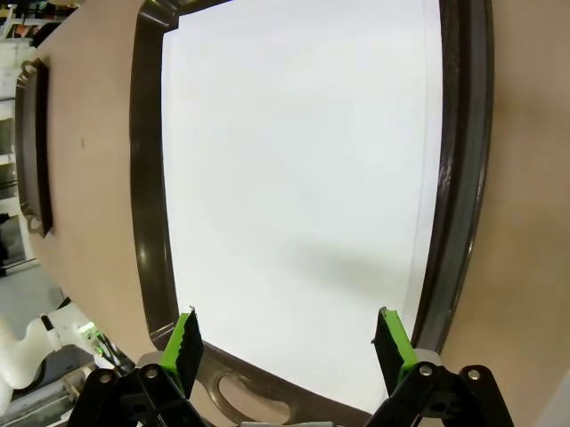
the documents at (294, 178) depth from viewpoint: 21.7 centimeters
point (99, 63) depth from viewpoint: 34.2 centimeters
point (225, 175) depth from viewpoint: 25.0 centimeters
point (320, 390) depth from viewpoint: 24.7 centimeters
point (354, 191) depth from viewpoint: 19.5 centimeters
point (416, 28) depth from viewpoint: 14.9 centimeters
